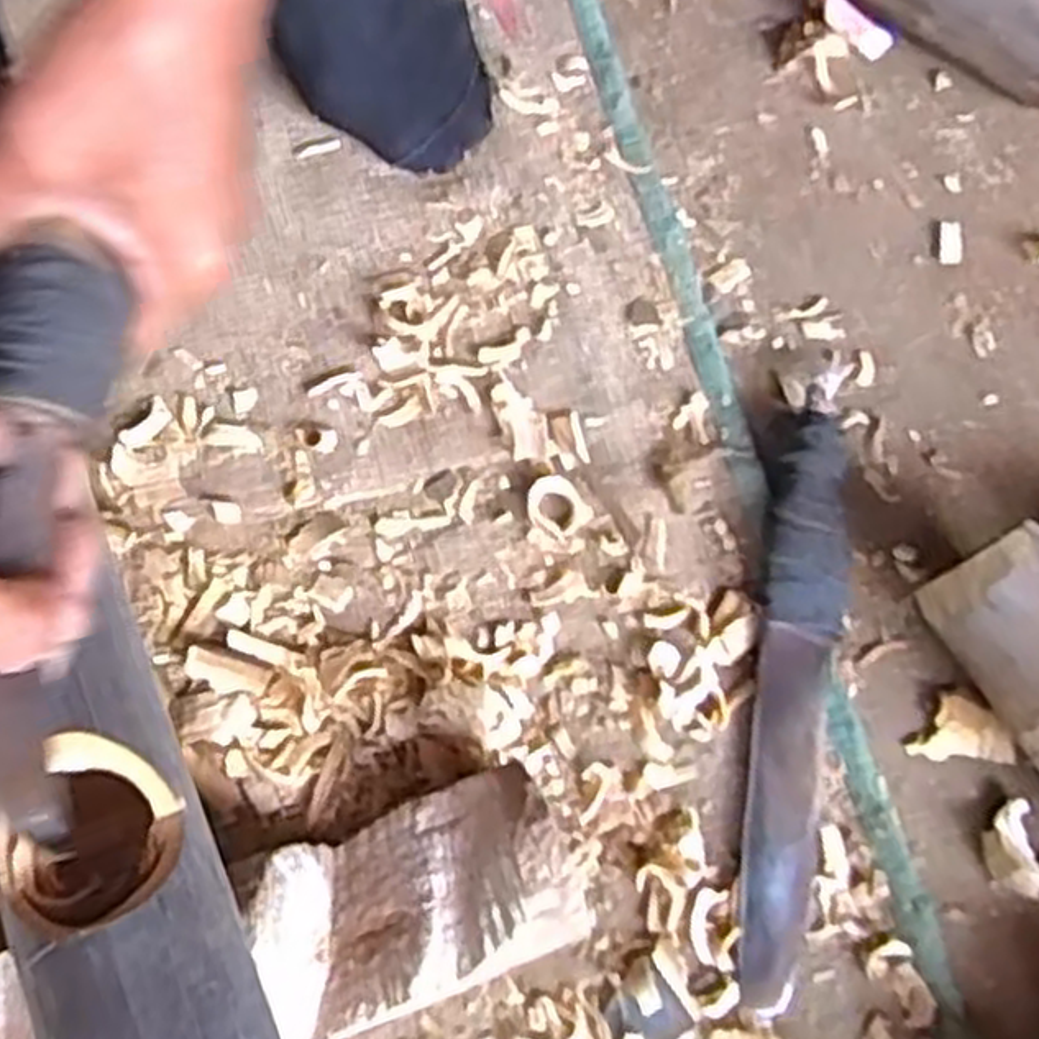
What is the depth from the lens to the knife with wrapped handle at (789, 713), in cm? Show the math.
Edges: (820, 407), (766, 1019)
True size across the line of sight ≈ 26.0 cm
Apparent size = √((820 − 766)² + (1019 − 407)²) = 614 px
Focal length ≈ 1190 px
Depth = focal length × true size ÷ apparent size = 1190 × 26.0 ÷ 614 = 50.4 cm
